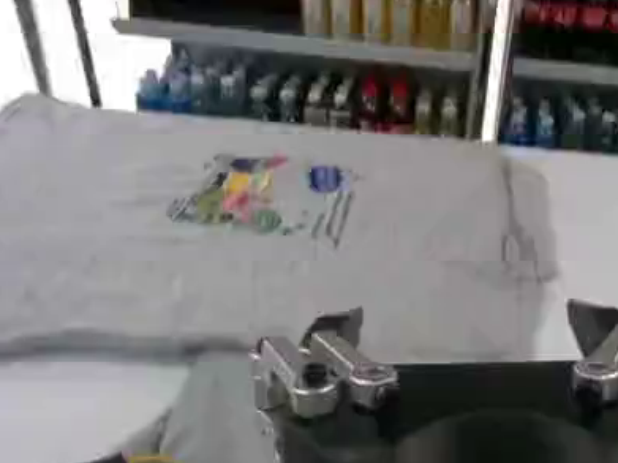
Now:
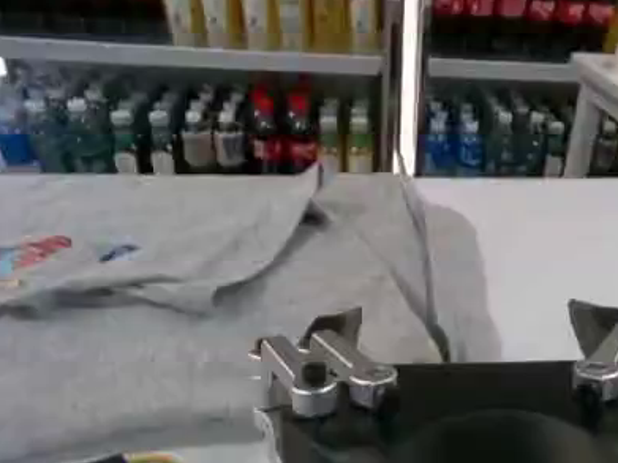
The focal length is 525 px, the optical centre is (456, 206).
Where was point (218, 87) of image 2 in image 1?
[334, 73]
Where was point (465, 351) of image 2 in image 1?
[524, 243]
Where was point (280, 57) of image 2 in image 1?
[387, 51]
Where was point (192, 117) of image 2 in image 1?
[312, 97]
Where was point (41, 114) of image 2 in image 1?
[201, 87]
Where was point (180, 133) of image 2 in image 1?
[303, 109]
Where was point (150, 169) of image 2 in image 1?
hidden
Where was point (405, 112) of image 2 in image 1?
[490, 104]
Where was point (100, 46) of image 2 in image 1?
[250, 35]
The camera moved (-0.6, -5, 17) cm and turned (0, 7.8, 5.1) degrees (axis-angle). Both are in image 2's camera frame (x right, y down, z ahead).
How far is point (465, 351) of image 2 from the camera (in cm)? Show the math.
Same point in image 1: (524, 243)
Lens distortion: small
With the camera's turn undone = (524, 243) rotated by (0, -7.8, -5.1) degrees = (455, 240)
Disparity in y = 240 − 351 = -111 px
Pixels from centre = 240 − 206 = 34 px
Depth = (focal length × move down − pixels from centre × move ahead) ÷ disparity = (525 × (-5) − 34 × 17) ÷ (-111) = (-2625 − 578) ÷ (-111) = -3203 ÷ (-111) = 28.9 cm
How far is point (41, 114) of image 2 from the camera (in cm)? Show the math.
Same point in image 1: (201, 87)
Lens distortion: small
With the camera's turn undone = (201, 87) rotated by (0, -7.8, -5.1) degrees = (95, 106)
Disparity in x = 95 − 41 = 54 px
Pixels from centre = 95 − 456 = -361 px
Depth = (focal length × move right − pixels from centre × move ahead) ÷ disparity = (525 × (-0.6) − (-361) × 17) ÷ 54 = (-315 − (-6137)) ÷ 54 = 5822 ÷ 54 = 107.8 cm
